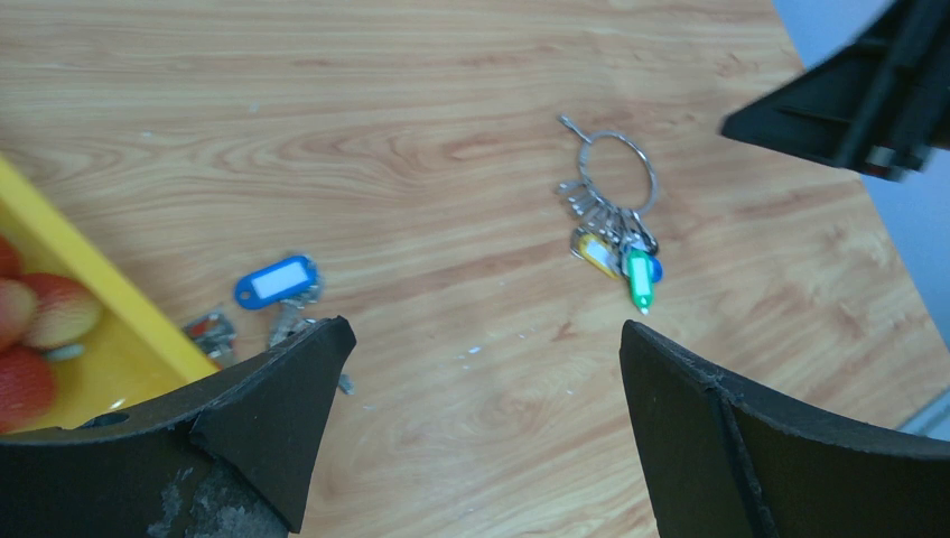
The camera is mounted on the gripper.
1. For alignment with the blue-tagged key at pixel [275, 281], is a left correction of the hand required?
Yep
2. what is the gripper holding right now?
it isn't holding anything; there's nothing between its open jaws.
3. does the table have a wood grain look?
yes, it does
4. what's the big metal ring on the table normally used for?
it's used to hold a bunch of keys together.
